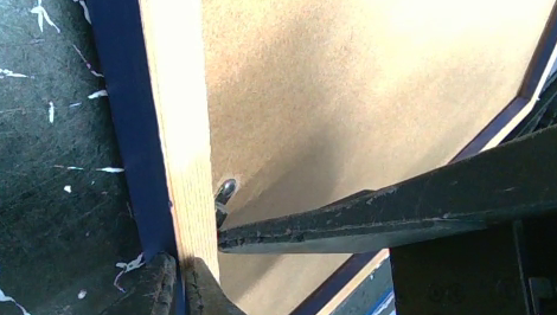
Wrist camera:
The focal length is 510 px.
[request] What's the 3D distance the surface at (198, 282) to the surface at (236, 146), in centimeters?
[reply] It's about 5.0 cm.
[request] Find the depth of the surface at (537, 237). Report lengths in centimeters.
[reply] 16.4 cm from the camera.
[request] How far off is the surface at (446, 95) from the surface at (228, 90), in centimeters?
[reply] 17.4 cm
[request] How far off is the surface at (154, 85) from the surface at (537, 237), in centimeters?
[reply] I'd say 12.3 cm.
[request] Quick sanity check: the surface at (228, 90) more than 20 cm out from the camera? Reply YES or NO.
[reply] NO
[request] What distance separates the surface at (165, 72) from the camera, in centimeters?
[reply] 10.6 cm or so.
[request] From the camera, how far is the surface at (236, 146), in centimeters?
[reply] Roughly 15.3 cm.
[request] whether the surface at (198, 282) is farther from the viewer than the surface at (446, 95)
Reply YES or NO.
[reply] NO
